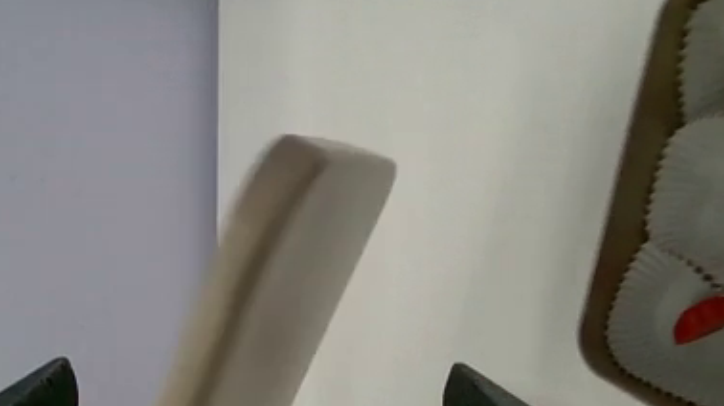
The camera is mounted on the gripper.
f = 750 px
Suppose someone pokes the tin at (634, 171) so it slides right in the picture; does it go toward the centre or away from the centre of the frame? -> away from the centre
If the camera rolled a full turn around its lens axis, which side of the image would the lid at (242, 362) be on, left or right? -> left
